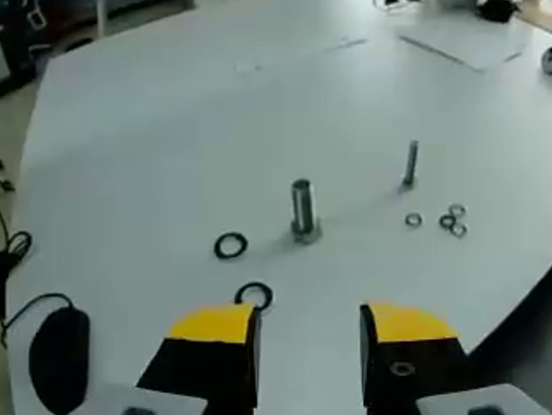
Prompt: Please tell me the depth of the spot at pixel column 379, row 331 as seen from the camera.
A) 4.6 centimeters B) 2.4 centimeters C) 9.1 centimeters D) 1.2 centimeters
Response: C

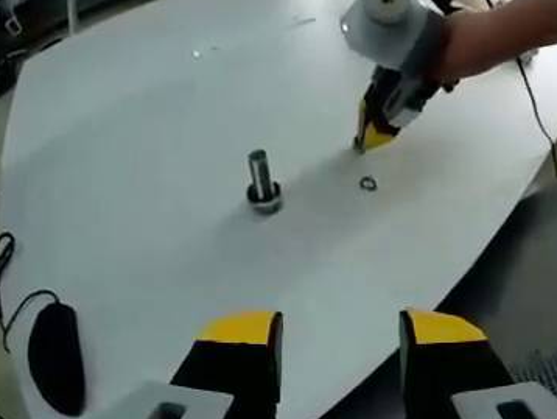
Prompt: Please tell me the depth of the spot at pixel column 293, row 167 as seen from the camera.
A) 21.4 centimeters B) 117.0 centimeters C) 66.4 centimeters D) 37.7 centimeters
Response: D

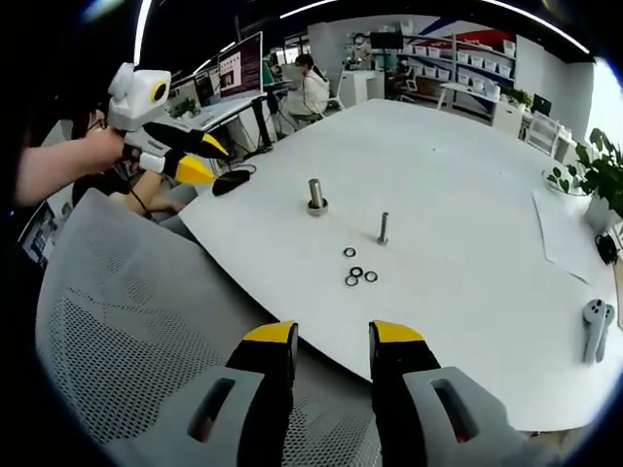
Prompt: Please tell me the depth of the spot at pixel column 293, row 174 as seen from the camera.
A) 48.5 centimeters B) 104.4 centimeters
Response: A

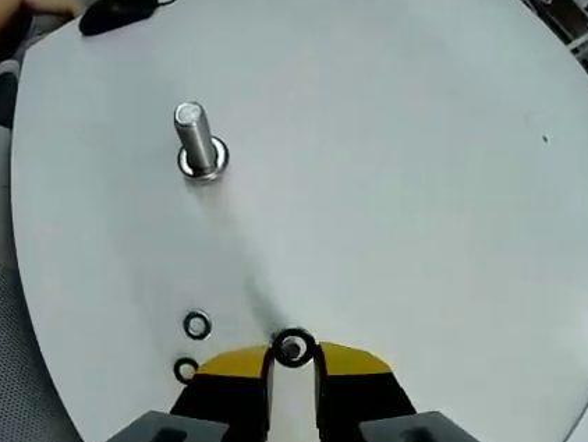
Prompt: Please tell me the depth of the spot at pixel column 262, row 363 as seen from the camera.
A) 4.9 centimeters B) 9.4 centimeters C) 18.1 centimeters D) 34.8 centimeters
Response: B

